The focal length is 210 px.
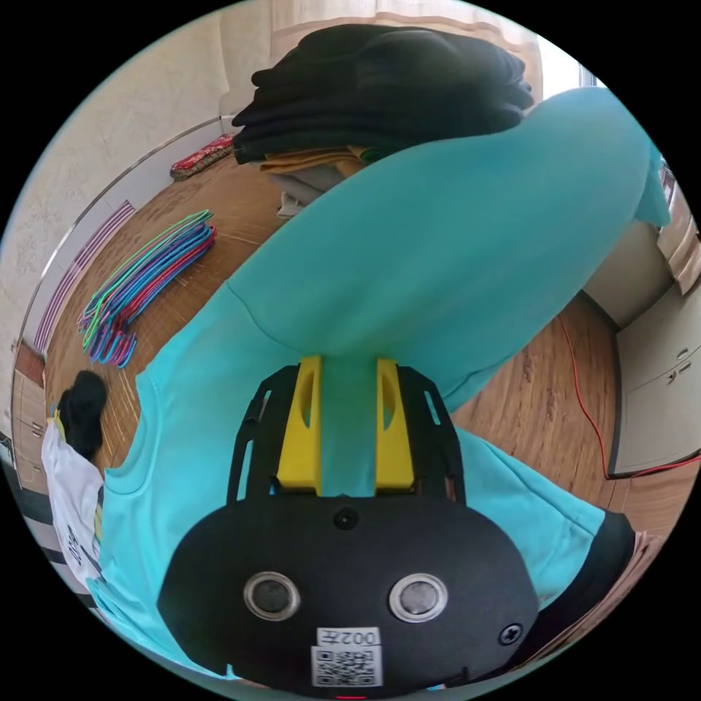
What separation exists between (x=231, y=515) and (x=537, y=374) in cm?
141.2

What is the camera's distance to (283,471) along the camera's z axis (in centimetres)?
6.2

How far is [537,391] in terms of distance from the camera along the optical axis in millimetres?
876

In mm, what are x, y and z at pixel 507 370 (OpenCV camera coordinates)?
(829, 73, 935)

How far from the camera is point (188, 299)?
0.34 metres

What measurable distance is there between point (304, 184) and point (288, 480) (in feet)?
1.23

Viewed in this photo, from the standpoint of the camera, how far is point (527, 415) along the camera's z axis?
0.83m

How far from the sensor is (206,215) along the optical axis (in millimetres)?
322

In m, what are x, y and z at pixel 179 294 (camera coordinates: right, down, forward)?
(-0.387, -0.138, 0.346)

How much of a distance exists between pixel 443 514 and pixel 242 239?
572mm

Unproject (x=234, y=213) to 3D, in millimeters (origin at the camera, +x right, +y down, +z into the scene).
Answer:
(-370, -443, 480)

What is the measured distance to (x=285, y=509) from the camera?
0.05 m

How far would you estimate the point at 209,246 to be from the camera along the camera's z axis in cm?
40.4

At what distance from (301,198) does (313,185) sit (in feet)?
0.15

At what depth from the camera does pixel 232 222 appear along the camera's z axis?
455mm

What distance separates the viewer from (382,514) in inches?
1.81
